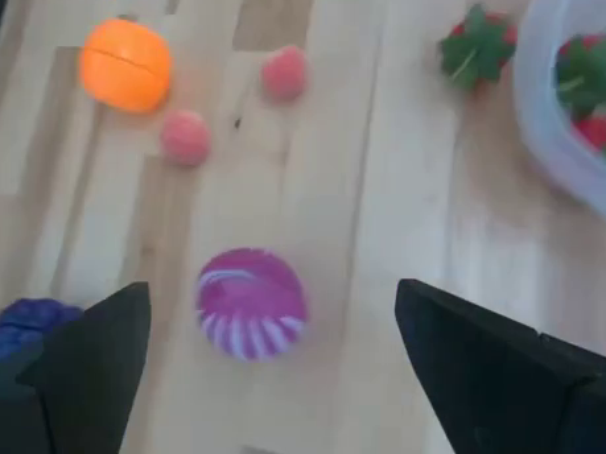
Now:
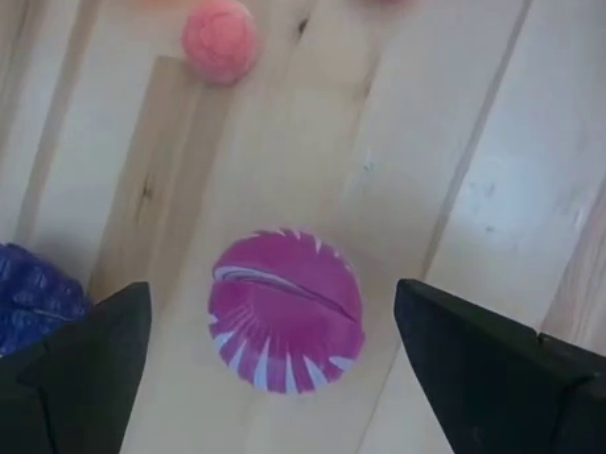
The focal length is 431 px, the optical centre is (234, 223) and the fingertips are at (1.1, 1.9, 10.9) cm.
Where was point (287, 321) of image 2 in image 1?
[249, 298]
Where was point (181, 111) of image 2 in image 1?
[164, 189]
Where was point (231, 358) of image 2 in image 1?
[214, 333]
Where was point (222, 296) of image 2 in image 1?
[205, 294]
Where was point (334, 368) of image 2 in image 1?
[290, 331]
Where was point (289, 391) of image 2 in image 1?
[258, 352]
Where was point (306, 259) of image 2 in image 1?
[259, 259]
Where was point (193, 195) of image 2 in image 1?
[180, 245]
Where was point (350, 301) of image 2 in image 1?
[292, 283]
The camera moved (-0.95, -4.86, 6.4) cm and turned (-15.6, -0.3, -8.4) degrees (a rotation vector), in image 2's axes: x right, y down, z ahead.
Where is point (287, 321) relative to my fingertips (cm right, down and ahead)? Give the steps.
In image 1: (249, 298)
Lens distortion: small
Without the rotation = (249, 298) rotated by (15.6, 0.3, 8.4) degrees = (249, 182)
Shift in y = 182 − 321 = -139 px
Pixels from centre = 182 − 223 = -41 px
Depth = (focal length × move down − pixels from centre × move ahead) / shift = (431 × (-4.86) − (-41) × 6.4) / (-139) = (-2094.66 − (-262.4)) / (-139) = -1832.26 / (-139) = 13.2 cm
Right of the camera = (x − centre x) × depth / focal length = (287 − 234) × 13.2 / 431 = 1.6 cm
Down from the camera = (y − centre y) × depth / focal length = (321 − 223) × 13.2 / 431 = 3.0 cm
From the fingertips = (right, down, depth) − fingertips = (1.6, 3.0, 13.2) − (1.1, 1.9, 10.9) = (0.5, 1.1, 2.3) cm
Between the fingers? no
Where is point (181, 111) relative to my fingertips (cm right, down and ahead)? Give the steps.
In image 1: (164, 189)
Lens distortion: small
Without the rotation = (164, 189) rotated by (15.6, 0.3, 8.4) degrees = (177, 55)
Shift in y = 55 − 111 = -56 px
Pixels from centre = 55 − 223 = -168 px
Depth = (focal length × move down − pixels from centre × move ahead) / shift = (431 × (-4.86) − (-168) × 6.4) / (-56) = (-2094.66 − (-1075.2)) / (-56) = -1019.46 / (-56) = 18.2 cm
Right of the camera = (x − centre x) × depth / focal length = (181 − 234) × 18.2 / 431 = -2.2 cm
Down from the camera = (y − centre y) × depth / focal length = (111 − 223) × 18.2 / 431 = -4.7 cm
From the fingertips = (right, down, depth) − fingertips = (-2.2, -4.7, 18.2) − (1.1, 1.9, 10.9) = (-3.3, -6.6, 7.3) cm
Between the fingers? no
